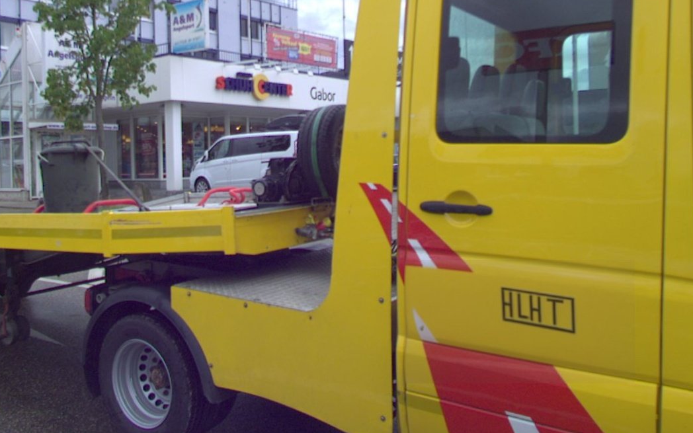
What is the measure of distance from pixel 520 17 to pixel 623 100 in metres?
0.40

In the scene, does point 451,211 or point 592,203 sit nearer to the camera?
point 592,203

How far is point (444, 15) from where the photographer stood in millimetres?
2444

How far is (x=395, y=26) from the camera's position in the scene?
2505mm

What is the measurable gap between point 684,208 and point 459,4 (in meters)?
0.95

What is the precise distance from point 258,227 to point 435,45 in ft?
4.73

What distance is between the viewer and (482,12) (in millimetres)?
2337

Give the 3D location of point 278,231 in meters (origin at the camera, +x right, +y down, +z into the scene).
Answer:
(-0.38, 0.08, 3.62)

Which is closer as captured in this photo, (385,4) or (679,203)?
(679,203)

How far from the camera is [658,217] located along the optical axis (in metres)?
2.11

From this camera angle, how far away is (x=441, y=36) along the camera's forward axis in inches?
94.6

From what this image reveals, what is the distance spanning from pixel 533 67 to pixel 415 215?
0.64m

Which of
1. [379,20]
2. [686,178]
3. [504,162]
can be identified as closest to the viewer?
[686,178]

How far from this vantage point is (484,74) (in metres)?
2.39

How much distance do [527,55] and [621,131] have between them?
372mm

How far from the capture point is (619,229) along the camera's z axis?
217 centimetres

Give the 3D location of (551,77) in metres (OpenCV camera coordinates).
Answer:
(0.65, -0.44, 2.23)

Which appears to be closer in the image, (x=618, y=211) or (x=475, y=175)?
(x=618, y=211)

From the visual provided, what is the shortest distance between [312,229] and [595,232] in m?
1.70

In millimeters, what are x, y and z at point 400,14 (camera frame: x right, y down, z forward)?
(198, -739, 2496)

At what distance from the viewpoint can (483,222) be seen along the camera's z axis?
7.70 feet

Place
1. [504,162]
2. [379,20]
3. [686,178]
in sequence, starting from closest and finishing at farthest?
[686,178]
[504,162]
[379,20]

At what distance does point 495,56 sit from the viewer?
2.32 m
